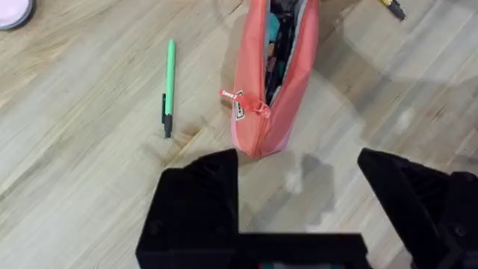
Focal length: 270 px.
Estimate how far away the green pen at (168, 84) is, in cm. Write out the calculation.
Actual span ≈ 14.5 cm
Edges: (166, 137), (171, 40)
Apparent span = √((171 − 166)² + (137 − 40)²) = 97 px
Distance from the camera = focal length × actual span ÷ apparent span = 270 × 14.5 ÷ 97 = 40.4 cm
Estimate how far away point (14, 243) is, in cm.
36.0
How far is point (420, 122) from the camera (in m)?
0.406
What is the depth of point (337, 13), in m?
0.424
